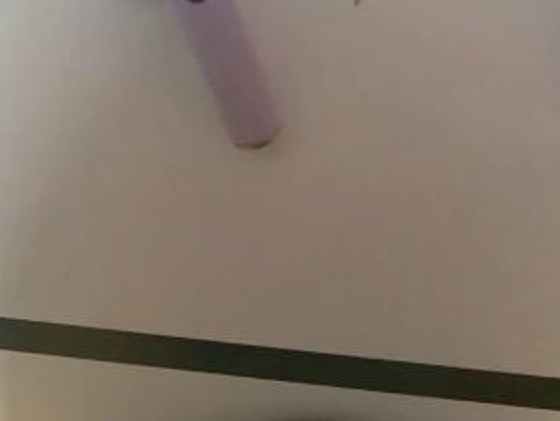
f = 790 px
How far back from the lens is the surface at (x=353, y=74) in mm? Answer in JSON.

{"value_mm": 81}

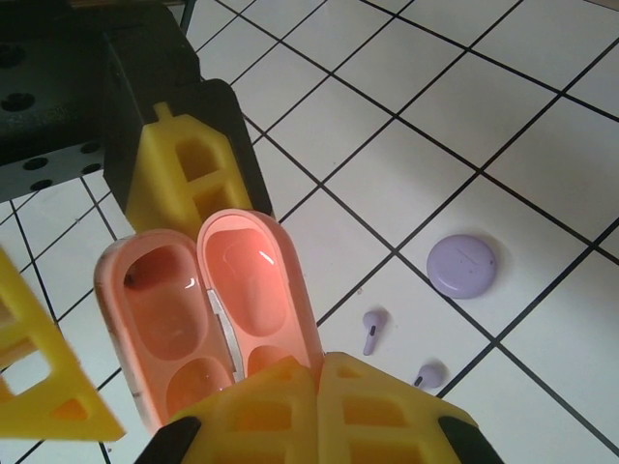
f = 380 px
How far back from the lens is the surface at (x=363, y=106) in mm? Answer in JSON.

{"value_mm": 389}

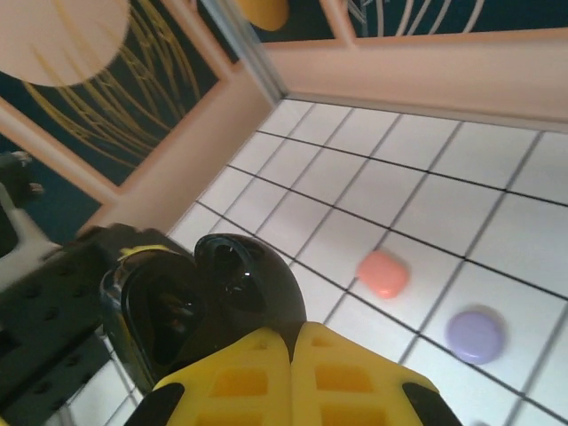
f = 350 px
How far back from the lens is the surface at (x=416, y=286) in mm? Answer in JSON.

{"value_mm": 401}

